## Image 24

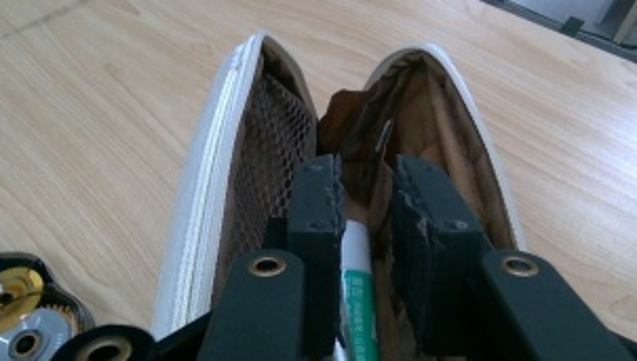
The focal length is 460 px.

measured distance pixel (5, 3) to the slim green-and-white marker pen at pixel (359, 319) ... 15.6 inches
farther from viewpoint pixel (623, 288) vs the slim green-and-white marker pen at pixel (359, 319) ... Pixel (623, 288)
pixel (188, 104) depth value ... 11.9 inches
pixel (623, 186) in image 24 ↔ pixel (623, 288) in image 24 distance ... 2.6 inches
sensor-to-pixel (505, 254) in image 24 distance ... 2.9 inches
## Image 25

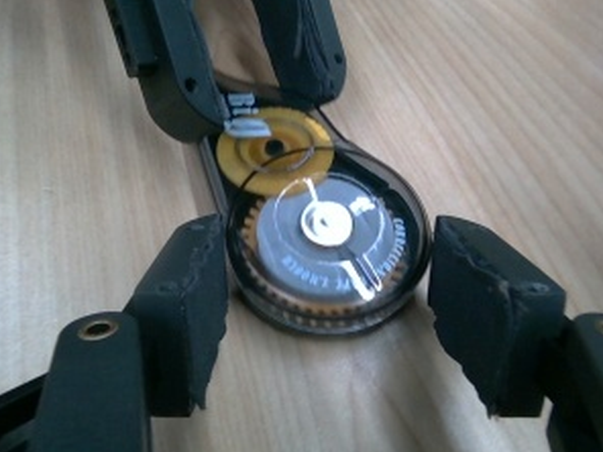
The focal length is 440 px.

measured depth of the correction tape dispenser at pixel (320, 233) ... 3.6 inches
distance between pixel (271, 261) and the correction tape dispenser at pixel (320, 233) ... 0.6 inches
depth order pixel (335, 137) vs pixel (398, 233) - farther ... Pixel (335, 137)
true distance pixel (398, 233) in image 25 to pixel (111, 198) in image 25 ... 3.1 inches
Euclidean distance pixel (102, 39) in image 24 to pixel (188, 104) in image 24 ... 4.2 inches
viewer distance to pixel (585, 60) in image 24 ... 12.6 inches
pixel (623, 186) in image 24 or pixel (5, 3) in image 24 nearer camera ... Pixel (623, 186) in image 24
